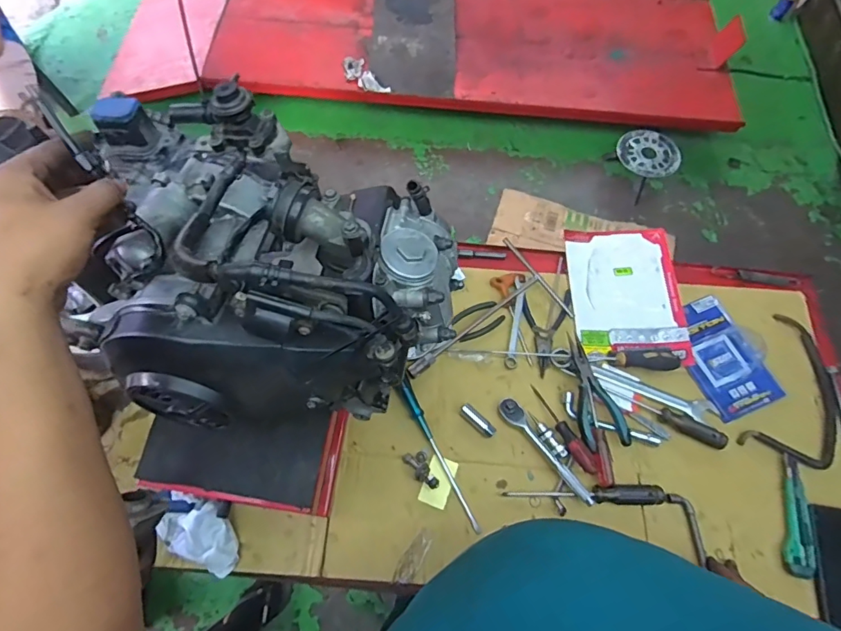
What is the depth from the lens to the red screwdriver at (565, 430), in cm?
77.4
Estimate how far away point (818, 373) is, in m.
0.807
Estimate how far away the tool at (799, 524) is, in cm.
74.0
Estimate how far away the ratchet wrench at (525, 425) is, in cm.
76.5
